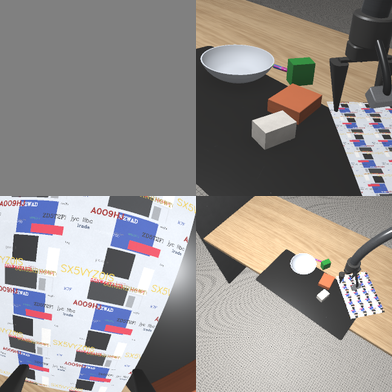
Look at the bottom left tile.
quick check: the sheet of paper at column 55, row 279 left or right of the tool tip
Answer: Left
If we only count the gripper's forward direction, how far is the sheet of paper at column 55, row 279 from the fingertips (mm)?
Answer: 14 millimetres
